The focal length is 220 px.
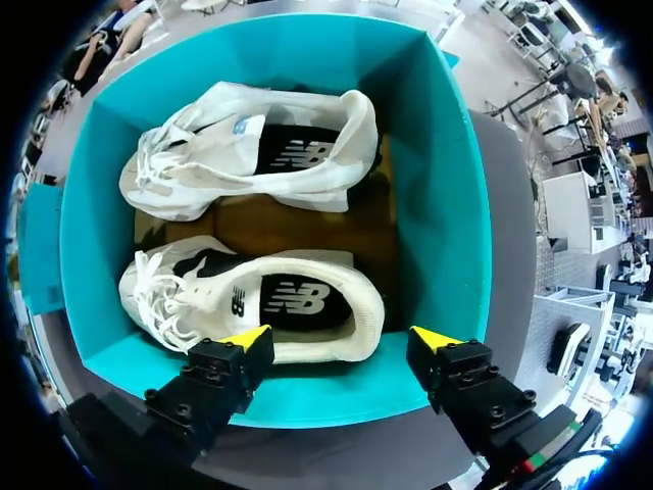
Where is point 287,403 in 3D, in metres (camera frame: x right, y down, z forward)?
(-0.035, 0.099, 0.111)

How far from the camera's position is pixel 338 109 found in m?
0.137

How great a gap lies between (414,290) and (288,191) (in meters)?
0.147

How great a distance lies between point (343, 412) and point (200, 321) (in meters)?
0.116

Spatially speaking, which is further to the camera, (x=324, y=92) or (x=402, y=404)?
(x=324, y=92)

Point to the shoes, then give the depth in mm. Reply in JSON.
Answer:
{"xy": [337, 174], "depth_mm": 140}

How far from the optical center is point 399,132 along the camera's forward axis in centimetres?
20.4

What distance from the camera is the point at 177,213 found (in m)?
0.178

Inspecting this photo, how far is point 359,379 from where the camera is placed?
140 millimetres

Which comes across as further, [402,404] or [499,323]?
[499,323]

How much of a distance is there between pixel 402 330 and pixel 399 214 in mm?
130

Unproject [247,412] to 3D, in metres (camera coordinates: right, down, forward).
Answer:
(-0.059, 0.102, 0.097)

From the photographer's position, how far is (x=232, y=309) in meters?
0.127

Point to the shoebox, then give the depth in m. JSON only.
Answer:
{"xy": [449, 235], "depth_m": 0.143}

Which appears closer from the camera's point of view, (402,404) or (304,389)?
(402,404)

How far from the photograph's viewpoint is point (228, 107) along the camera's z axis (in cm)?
12.2

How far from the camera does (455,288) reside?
0.449 feet

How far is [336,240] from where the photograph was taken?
229mm

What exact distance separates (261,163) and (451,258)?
0.180 meters
